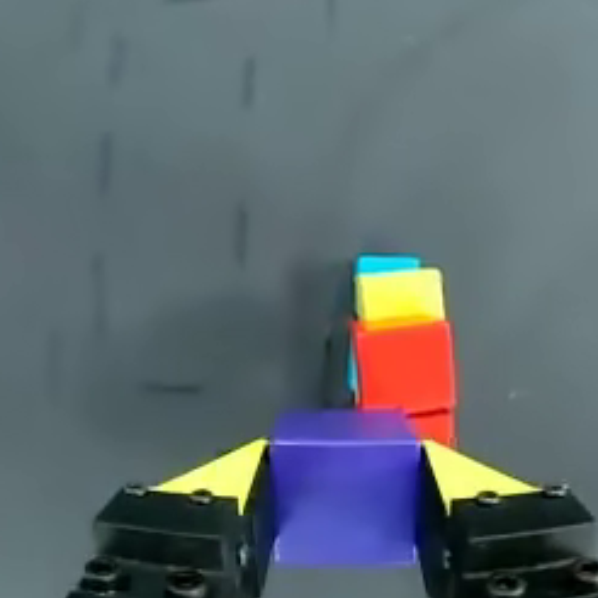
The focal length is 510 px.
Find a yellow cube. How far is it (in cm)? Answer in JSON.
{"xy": [397, 297], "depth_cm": 19.4}
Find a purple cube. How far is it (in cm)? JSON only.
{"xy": [343, 463], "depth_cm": 9.9}
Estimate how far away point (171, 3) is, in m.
0.279
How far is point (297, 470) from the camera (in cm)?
10.0
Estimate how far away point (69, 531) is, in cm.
26.3
